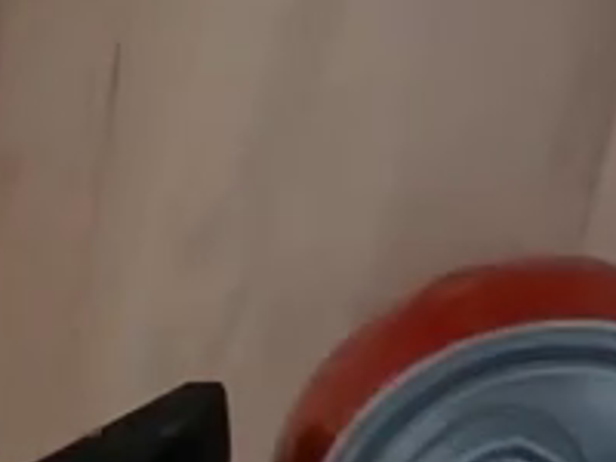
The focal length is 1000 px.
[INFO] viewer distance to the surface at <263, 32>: 224 mm
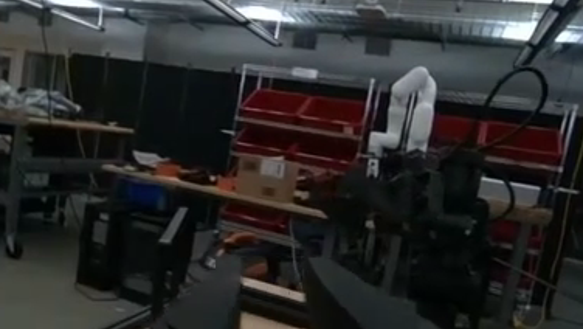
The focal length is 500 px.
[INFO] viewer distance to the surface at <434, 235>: 670 mm
